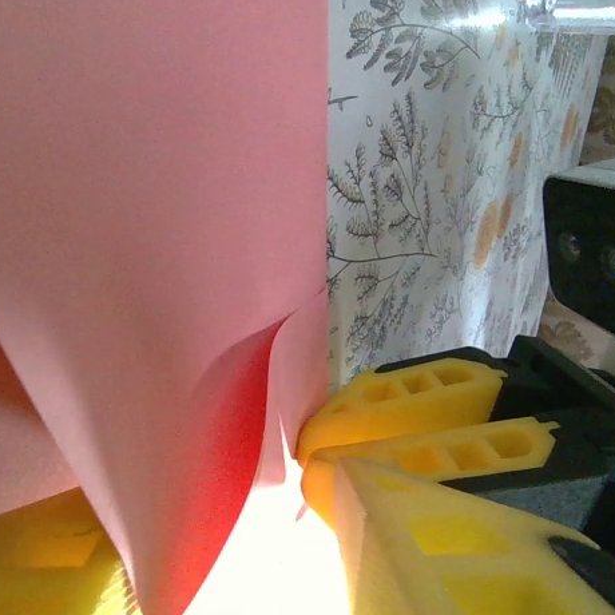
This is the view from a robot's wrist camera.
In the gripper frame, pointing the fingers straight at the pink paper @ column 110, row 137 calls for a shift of 2.1 cm to the left and 6.0 cm up.
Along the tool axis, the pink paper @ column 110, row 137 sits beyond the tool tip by 0.8 cm.
